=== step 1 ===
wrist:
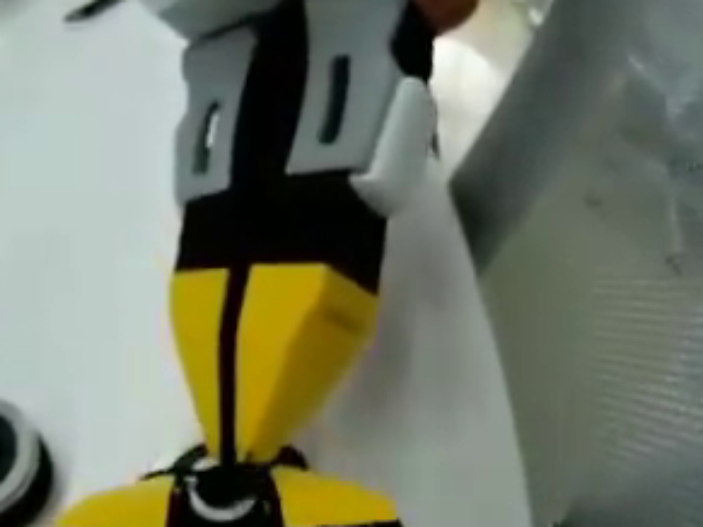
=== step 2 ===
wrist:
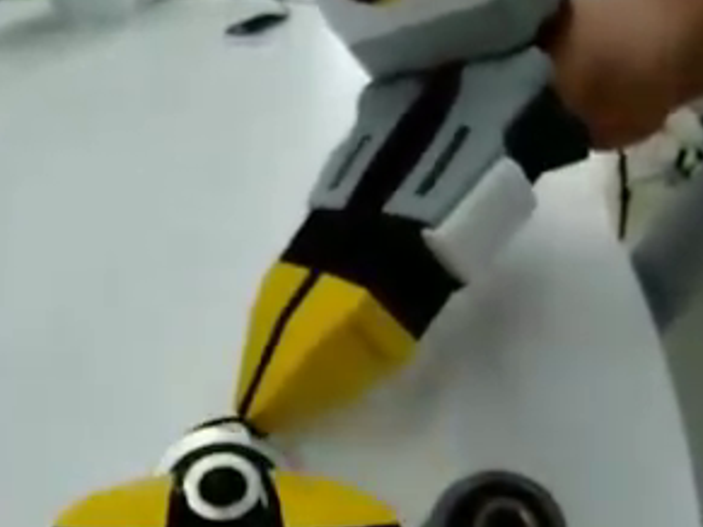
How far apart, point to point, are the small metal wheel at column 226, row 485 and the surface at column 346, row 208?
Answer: ~8.8 cm
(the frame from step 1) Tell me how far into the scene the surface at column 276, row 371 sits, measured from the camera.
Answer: 10.7 cm, roughly.
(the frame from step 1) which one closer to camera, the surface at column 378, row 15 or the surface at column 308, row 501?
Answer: The surface at column 308, row 501, it seems.
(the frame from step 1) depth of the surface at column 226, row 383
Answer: The depth is 11.6 cm.
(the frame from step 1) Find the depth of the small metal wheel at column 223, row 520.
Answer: That's 11.5 cm.
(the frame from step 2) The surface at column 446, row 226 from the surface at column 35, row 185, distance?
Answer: 24.7 cm
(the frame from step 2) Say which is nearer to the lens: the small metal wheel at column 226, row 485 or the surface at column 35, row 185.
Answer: the small metal wheel at column 226, row 485
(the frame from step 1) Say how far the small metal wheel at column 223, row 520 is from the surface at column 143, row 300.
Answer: Approximately 10.3 cm.
